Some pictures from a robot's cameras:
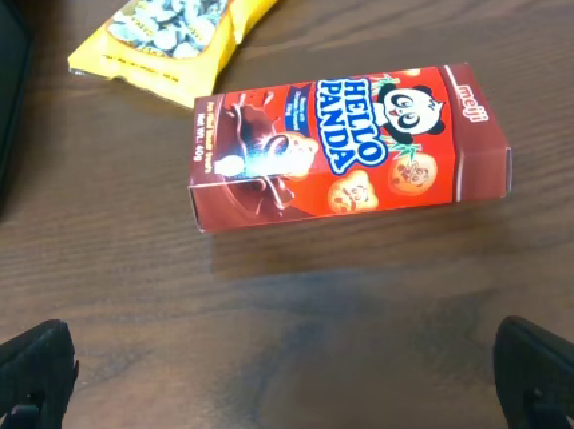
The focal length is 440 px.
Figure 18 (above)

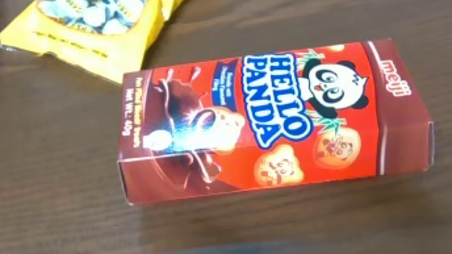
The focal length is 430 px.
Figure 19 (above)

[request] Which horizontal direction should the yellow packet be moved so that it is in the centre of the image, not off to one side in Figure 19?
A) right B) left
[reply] A
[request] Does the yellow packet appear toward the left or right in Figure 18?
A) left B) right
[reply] A
